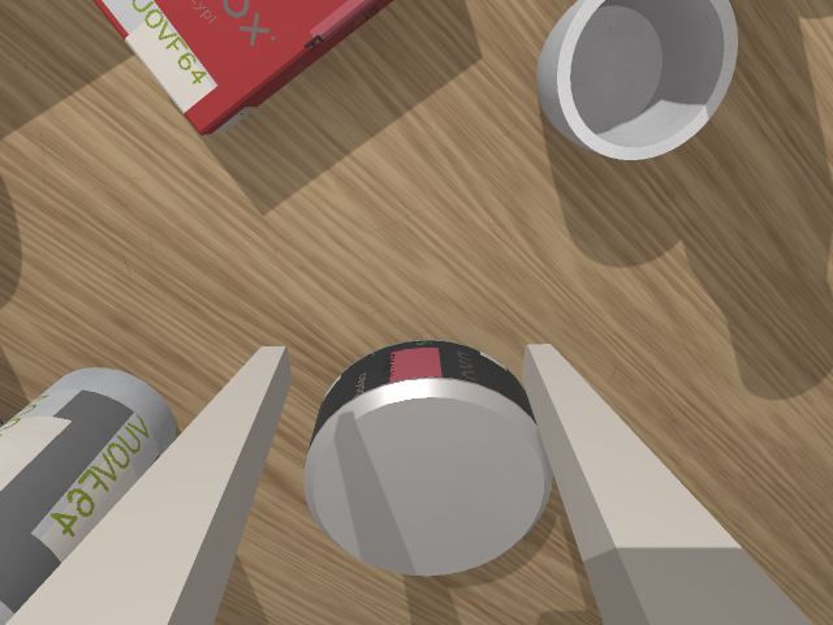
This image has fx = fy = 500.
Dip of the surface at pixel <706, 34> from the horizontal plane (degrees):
89 deg
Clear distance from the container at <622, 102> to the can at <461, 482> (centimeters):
7.4 cm
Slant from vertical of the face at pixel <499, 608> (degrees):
90 deg
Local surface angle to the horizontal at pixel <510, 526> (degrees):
0 deg
